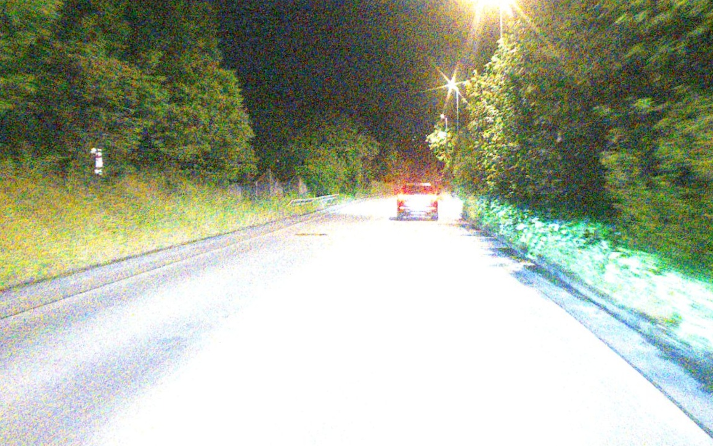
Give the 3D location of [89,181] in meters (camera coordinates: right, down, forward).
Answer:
(-5.69, -0.85, 21.78)

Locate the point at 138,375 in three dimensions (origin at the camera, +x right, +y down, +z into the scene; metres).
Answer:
(-1.79, 1.20, 8.48)

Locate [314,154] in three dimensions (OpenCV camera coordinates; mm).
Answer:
(-3219, -5044, 77436)

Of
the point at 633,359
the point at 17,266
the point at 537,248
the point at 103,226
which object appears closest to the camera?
the point at 633,359

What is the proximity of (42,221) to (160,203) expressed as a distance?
9.30 meters

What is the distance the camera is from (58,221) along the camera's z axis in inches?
725

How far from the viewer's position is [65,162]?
19.9 m

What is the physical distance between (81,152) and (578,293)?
1172cm

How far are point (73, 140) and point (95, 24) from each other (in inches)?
101

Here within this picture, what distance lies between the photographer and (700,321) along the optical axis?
300 inches

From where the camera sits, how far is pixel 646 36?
10777 millimetres

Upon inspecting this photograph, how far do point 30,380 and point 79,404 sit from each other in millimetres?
1073

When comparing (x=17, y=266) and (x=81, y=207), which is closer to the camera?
(x=17, y=266)

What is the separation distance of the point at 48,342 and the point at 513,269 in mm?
10197

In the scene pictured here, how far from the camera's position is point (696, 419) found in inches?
261

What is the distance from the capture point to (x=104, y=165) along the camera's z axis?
22.3m

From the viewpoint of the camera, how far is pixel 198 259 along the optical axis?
21.1 metres

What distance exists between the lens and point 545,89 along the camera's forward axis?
17.0 meters

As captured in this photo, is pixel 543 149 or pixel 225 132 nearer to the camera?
pixel 543 149

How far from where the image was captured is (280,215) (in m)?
39.4

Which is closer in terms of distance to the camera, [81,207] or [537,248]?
[537,248]

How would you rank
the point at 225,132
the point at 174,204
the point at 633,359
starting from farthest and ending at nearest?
the point at 225,132 → the point at 174,204 → the point at 633,359

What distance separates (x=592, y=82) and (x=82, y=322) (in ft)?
27.6
